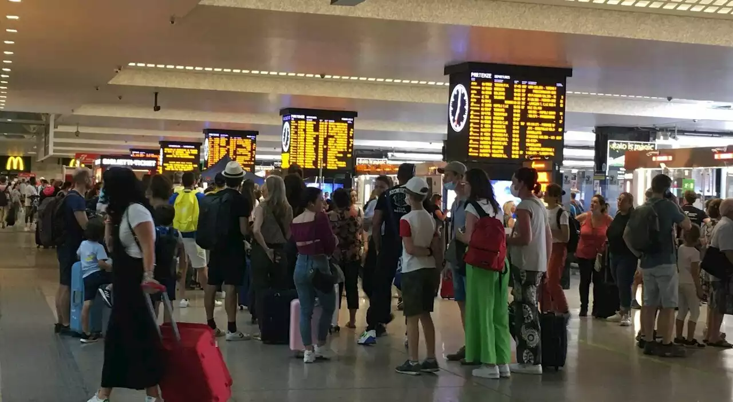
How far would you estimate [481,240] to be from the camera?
23.4ft

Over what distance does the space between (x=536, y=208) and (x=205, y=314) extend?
5.04 m

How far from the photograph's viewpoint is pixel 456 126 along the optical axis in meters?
13.0

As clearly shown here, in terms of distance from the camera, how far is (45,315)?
10422mm

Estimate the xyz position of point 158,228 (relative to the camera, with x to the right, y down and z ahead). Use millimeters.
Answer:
(-1895, 254, 7574)

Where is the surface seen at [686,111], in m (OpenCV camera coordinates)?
(8.29, -2.32, 21.52)

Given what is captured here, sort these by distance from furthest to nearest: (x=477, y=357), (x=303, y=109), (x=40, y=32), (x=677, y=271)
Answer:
(x=303, y=109)
(x=40, y=32)
(x=677, y=271)
(x=477, y=357)

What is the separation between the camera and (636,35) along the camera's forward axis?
10.7 meters

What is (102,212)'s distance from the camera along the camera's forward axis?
9.47m

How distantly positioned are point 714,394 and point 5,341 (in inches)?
271

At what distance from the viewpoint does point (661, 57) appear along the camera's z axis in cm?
1229

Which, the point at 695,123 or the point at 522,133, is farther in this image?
the point at 695,123

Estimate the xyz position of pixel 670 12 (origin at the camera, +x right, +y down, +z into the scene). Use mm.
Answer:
(3904, -2417, 10664)

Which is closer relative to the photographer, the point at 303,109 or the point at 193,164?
the point at 303,109

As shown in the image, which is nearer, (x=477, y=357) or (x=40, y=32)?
(x=477, y=357)

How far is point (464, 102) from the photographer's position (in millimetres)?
12992

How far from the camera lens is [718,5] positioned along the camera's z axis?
34.2ft

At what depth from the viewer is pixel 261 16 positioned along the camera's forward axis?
398 inches

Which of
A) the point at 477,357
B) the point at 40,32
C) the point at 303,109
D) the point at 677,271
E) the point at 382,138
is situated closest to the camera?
the point at 477,357

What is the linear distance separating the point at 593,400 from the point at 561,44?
5.94m

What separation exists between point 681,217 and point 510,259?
2.24 metres

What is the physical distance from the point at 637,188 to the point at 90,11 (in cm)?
1376

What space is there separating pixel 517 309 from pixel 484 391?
3.52ft
